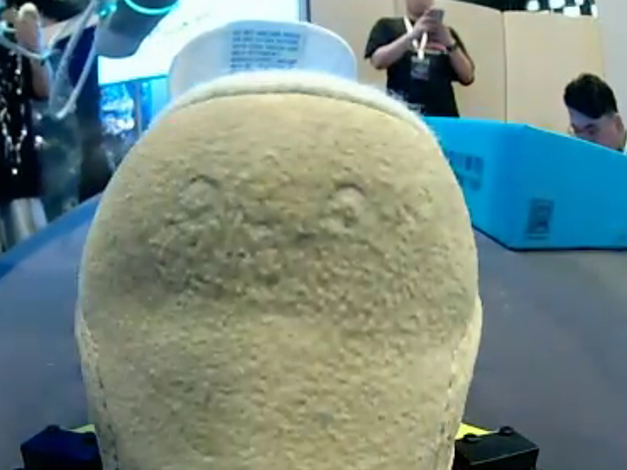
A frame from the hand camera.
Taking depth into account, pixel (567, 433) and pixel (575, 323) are 127 millimetres apart.
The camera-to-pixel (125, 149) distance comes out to 1934 millimetres.
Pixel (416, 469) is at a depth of 53 millimetres.
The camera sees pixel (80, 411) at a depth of 131 millimetres.
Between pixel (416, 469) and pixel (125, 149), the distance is 2287 millimetres.
